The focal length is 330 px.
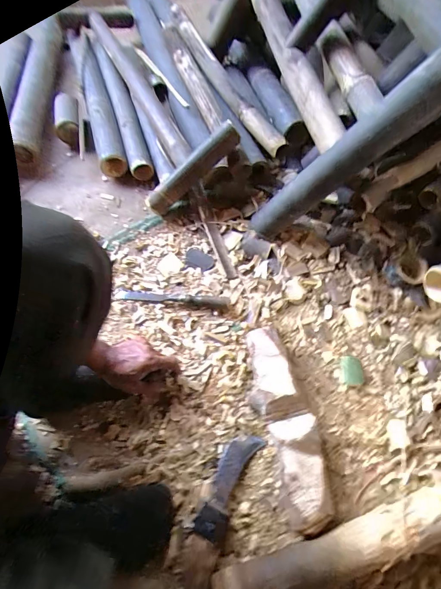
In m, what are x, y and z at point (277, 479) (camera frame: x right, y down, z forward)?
(0.099, 0.322, 0.566)

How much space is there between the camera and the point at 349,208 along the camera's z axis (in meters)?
0.805

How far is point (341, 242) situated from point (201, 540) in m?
0.642

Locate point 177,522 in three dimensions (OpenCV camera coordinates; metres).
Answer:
(-0.070, 0.372, 0.530)

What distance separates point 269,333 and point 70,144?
74.3 cm

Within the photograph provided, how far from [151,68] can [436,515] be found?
48.57 inches

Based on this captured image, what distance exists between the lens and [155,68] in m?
0.964

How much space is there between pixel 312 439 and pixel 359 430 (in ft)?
0.381

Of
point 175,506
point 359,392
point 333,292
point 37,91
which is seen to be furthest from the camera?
point 37,91

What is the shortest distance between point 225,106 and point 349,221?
17.38 inches

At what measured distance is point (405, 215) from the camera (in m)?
0.761

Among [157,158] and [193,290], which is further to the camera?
[157,158]

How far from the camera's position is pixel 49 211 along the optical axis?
28.8 centimetres

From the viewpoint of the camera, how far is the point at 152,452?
22.75 inches

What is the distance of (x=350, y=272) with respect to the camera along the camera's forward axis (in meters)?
0.725

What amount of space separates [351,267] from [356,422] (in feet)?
1.062

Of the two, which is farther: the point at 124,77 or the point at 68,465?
the point at 124,77

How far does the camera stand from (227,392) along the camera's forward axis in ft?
2.030

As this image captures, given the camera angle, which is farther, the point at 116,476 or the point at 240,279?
the point at 240,279

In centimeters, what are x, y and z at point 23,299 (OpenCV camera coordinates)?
(-18.4, 0.5, 30.4)

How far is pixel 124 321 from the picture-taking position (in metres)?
0.687

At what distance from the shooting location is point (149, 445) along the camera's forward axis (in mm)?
584

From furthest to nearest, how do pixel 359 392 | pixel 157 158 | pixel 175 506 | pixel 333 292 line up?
1. pixel 157 158
2. pixel 333 292
3. pixel 359 392
4. pixel 175 506
